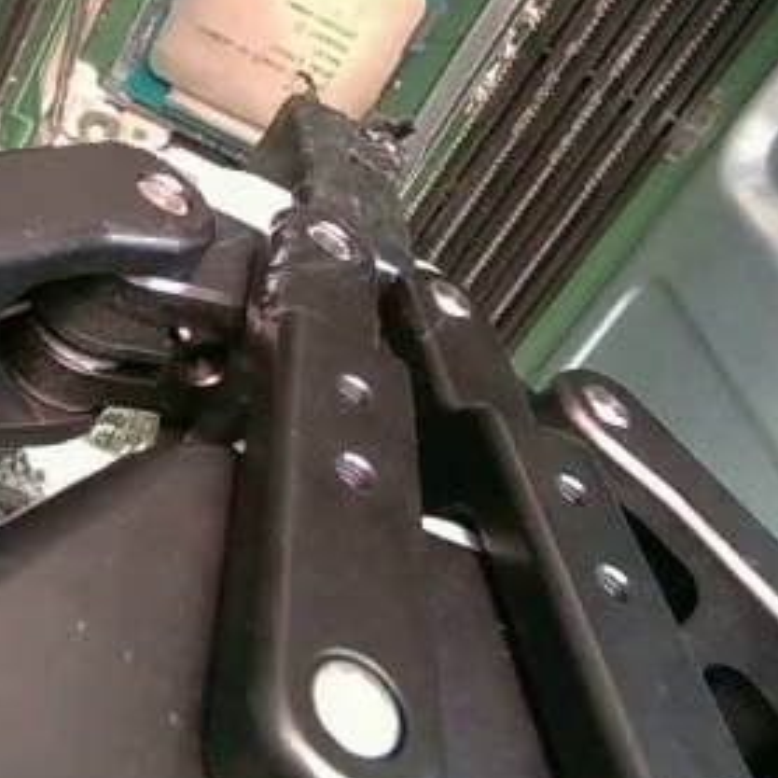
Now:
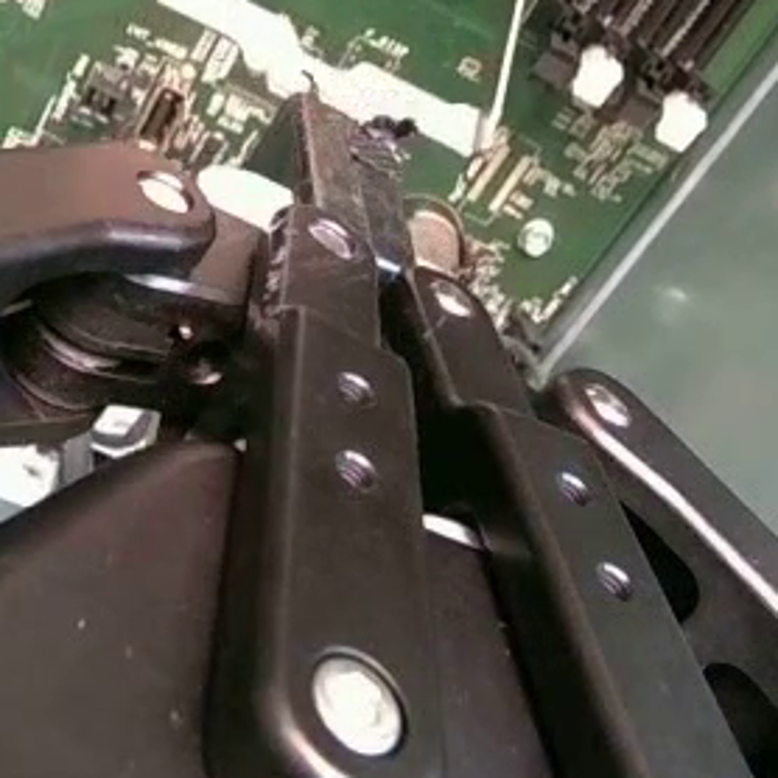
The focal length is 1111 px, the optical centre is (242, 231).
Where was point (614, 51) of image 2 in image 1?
hidden
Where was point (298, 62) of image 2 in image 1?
hidden
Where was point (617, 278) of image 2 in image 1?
hidden
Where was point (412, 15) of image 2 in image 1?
hidden
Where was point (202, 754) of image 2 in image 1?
on the gripper
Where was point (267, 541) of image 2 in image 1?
on the gripper
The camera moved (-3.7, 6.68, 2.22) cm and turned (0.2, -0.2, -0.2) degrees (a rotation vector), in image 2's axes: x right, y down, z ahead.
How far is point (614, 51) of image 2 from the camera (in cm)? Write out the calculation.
In image 1: hidden, so can't triangulate
Estimated depth ≈ 21.6 cm
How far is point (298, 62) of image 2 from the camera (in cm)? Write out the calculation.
In image 1: hidden, so can't triangulate
Estimated depth ≈ 23.3 cm
